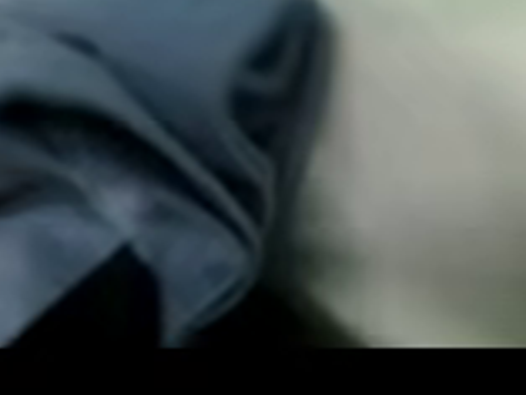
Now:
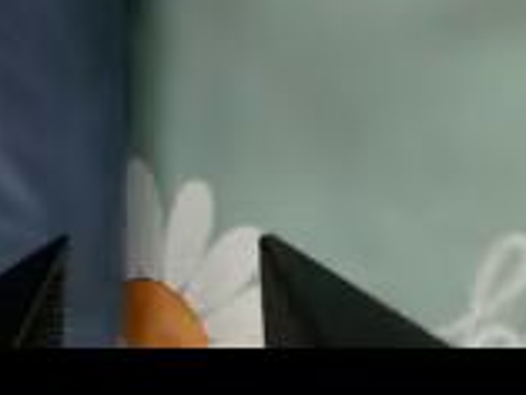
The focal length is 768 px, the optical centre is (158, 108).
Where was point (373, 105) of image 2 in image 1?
out of view
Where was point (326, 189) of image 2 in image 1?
out of view
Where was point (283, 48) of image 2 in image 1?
out of view
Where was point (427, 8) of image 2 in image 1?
out of view
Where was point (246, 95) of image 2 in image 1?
out of view
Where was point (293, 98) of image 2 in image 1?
out of view
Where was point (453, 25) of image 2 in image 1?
out of view
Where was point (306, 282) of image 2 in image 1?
on the gripper
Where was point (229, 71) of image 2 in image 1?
out of view
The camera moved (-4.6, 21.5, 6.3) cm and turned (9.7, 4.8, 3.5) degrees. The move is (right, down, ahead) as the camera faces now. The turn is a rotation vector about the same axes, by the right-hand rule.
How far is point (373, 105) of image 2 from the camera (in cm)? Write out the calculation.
Same point in image 1: out of view, so can't triangulate
Estimated depth ≈ 18.1 cm
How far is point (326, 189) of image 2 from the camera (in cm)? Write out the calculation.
Same point in image 1: out of view, so can't triangulate
Estimated depth ≈ 19.6 cm
